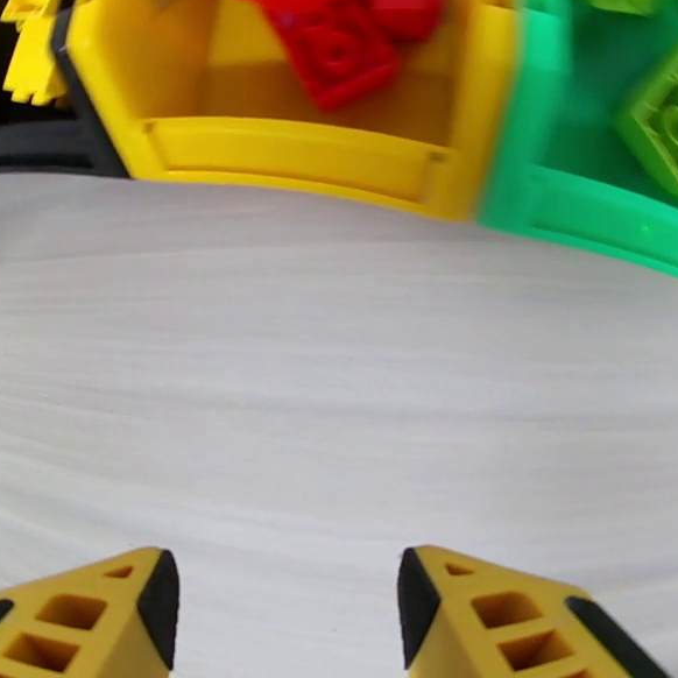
Input: In the wrist-mounted camera's frame, is an up or a down shift needed to point at the green bin at <626, 227>?
Options: down | up
Output: up
Input: State the distance between the gripper fingertips and the yellow bin at <299, 157>.
Options: 1.5cm | 5.8cm | 3.0cm | 11.3cm
Output: 11.3cm
Input: Before grasping the black bin at <8, 146>, what lateral and vertical alignment move is needed?
Options: left: 12.6cm, down: 7.6cm | right: 12.6cm, down: 7.6cm | right: 12.6cm, up: 7.6cm | left: 12.6cm, up: 7.6cm
Output: left: 12.6cm, up: 7.6cm
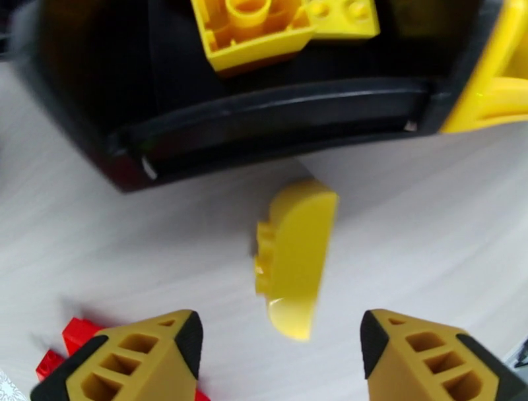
Input: In the wrist-mounted camera's frame, is an up or a down shift needed to point at the black container at <264, 126>?
Options: up | down
Output: up
Input: State the distance between the gripper fingertips and the curved yellow lego at <293, 257>.
Options: 2.8cm | 0.8cm | 5.2cm | 1.5cm
Output: 2.8cm
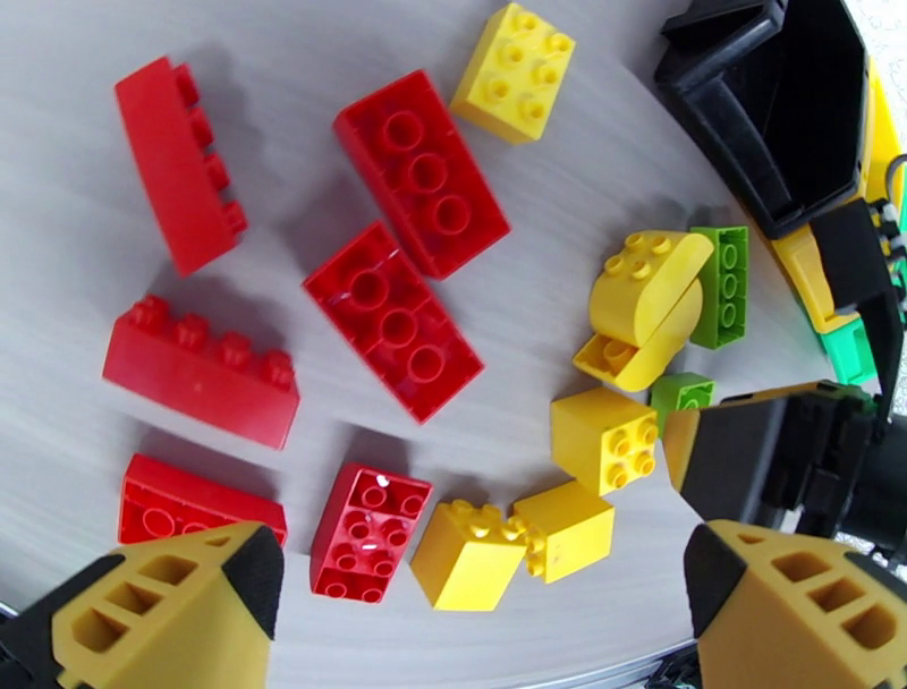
Input: In the wrist-mounted camera's frame, is an up or a down shift needed to point at the red bricks?
Options: down | up
Output: up
